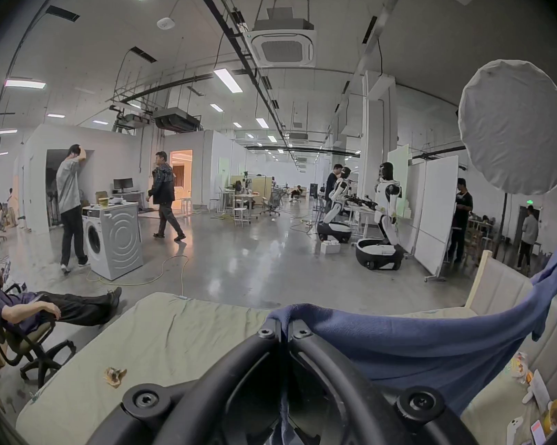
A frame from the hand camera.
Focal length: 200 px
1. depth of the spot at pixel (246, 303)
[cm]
Roughly 174.9 cm from the viewpoint.
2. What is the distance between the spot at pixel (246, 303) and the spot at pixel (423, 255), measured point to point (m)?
About 2.841 m.
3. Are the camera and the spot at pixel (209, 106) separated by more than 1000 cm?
nope
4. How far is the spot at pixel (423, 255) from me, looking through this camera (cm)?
262.0 cm from the camera.
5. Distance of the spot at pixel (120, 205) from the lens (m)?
1.771 m.
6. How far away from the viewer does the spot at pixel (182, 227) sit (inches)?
The depth is 177.9 in.
